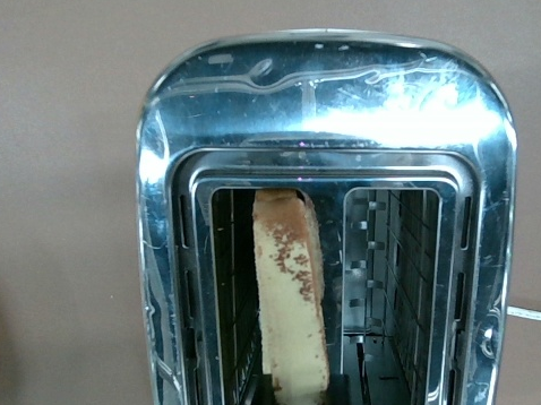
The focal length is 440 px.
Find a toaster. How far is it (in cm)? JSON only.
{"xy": [385, 127], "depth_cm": 16.1}
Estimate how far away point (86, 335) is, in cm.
37.8
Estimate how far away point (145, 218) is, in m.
0.171
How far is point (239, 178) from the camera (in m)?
0.166
